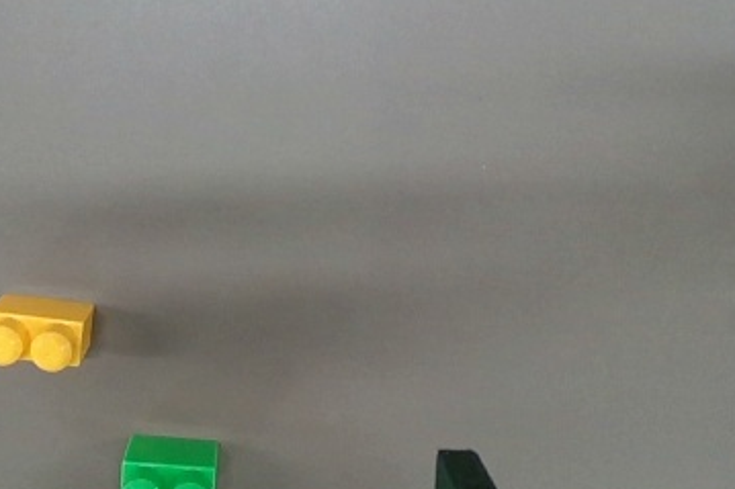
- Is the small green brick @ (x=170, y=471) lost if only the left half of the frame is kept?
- no
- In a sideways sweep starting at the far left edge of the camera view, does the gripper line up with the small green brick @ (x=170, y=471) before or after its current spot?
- before
